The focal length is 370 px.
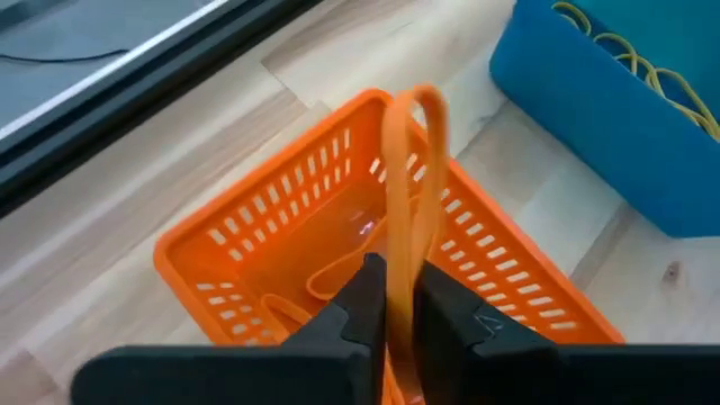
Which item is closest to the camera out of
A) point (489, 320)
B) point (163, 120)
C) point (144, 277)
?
point (489, 320)

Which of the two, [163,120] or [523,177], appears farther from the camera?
[523,177]

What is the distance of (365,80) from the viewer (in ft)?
0.739

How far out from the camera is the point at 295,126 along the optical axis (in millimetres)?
210

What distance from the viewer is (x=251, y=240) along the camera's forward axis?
170mm

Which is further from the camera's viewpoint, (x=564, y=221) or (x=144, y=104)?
(x=564, y=221)

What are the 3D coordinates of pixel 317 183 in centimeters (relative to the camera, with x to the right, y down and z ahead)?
(-2.2, -1.1, 17.9)

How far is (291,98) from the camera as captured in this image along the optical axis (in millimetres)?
215

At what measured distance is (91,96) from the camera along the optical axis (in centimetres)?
17.9

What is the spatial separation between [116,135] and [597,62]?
24.7 cm

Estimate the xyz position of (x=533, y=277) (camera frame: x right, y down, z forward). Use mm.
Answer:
(72, 30, 153)

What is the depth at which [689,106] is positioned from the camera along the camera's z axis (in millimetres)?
254

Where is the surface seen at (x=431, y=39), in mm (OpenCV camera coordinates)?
(45, -110, 242)

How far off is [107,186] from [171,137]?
1.58 inches

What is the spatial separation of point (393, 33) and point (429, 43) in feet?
0.081

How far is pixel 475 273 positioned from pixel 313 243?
0.084m

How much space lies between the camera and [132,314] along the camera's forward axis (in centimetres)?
17.2

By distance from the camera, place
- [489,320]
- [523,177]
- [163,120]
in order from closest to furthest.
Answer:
[489,320], [163,120], [523,177]

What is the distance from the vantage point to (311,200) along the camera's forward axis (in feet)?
0.613

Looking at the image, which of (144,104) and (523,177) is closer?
(144,104)

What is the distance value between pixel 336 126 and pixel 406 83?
9.5 cm

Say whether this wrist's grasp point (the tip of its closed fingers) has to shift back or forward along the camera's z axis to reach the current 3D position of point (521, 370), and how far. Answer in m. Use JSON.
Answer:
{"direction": "back", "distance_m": 0.069}

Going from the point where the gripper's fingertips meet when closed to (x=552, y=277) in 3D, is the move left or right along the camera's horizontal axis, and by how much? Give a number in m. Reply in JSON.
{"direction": "right", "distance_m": 0.066}

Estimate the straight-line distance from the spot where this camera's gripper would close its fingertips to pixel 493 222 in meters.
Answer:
0.062

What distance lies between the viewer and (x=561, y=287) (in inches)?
5.71

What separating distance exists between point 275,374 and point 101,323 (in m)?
0.180

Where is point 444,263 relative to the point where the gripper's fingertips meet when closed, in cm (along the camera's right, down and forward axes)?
(3.3, 1.2, 8.4)
